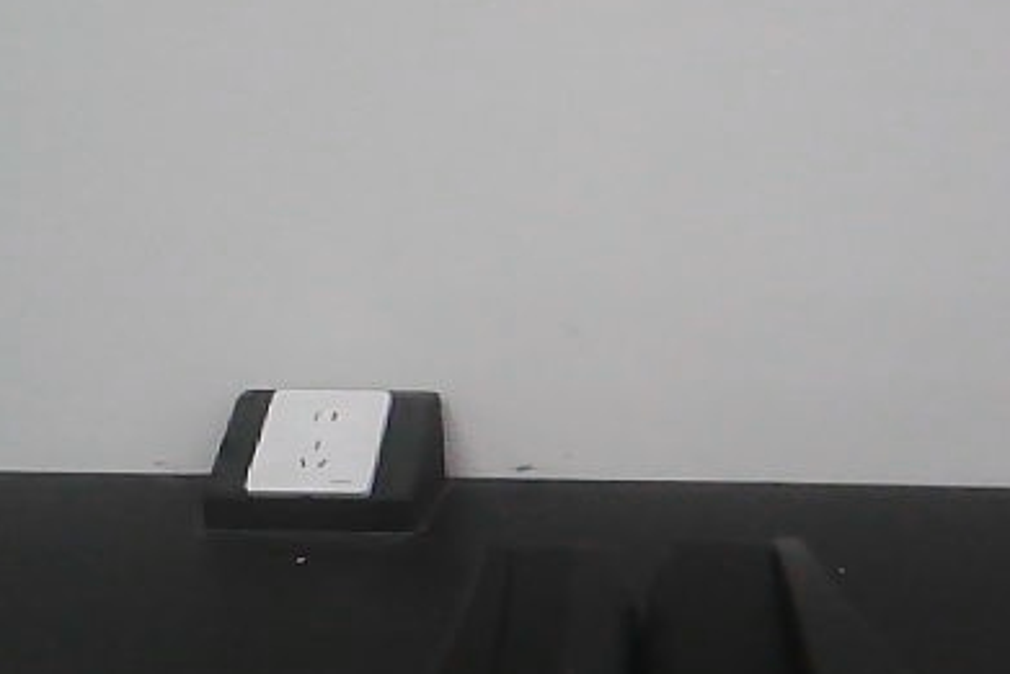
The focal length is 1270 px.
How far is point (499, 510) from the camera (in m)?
0.870
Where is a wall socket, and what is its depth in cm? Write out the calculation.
Position in the image: (321, 435)
Endpoints: (257, 442), (381, 442)
Apparent size = 381 − 257 = 124 px
Real size ≈ 8.5 cm
Depth = focal length × real size ÷ apparent size = 1270 × 8.5 ÷ 124 = 87.1 cm
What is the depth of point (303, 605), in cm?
74.8
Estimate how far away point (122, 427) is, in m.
0.929
